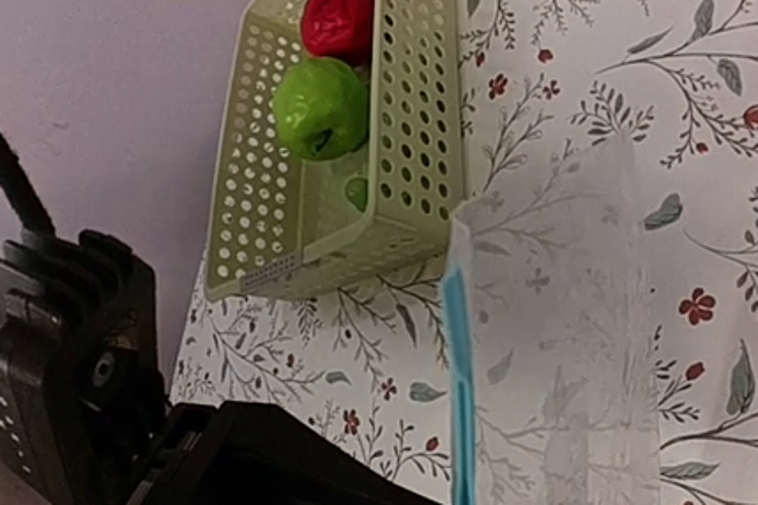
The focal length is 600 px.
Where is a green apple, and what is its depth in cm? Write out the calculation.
Location: (320, 101)
Edges: (320, 59), (320, 159)
Apparent span = 159 - 59 = 100 px
True span ≈ 7.5 cm
Distance from the camera = focal length · true span / apparent span = 600 · 7.5 / 100 = 45.0 cm
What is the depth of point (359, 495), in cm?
14.9
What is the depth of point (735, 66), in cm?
26.6
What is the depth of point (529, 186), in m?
0.342
